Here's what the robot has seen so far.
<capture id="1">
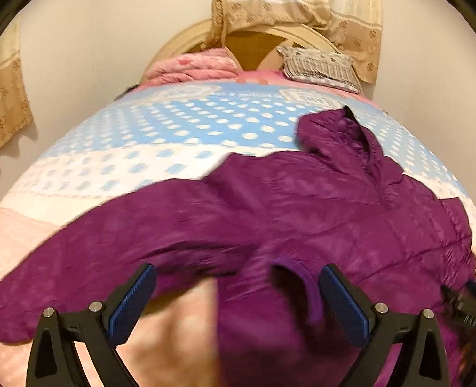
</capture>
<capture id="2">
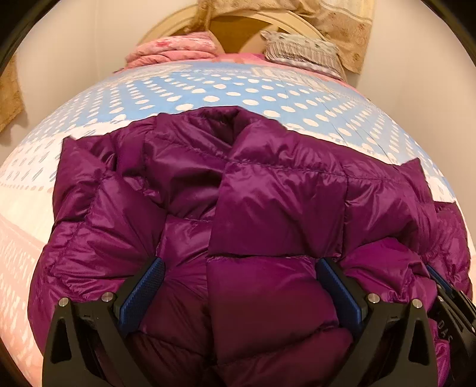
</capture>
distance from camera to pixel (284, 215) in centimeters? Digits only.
9.1
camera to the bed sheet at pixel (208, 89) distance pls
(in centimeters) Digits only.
34.9
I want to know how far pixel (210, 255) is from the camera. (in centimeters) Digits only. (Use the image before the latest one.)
16.8
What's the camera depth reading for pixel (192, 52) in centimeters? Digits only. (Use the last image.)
76.1
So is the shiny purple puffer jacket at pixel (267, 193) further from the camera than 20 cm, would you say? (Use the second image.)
No
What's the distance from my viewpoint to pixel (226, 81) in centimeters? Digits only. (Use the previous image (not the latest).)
98.2
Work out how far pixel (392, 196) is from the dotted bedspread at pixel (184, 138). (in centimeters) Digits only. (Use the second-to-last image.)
40.1
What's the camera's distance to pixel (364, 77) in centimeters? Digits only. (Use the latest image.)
105.6
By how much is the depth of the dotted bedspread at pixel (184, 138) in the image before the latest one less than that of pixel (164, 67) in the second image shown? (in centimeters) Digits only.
21.0
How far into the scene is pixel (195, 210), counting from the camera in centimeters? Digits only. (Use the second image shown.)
11.8
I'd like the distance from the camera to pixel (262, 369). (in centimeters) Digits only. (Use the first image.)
10.2
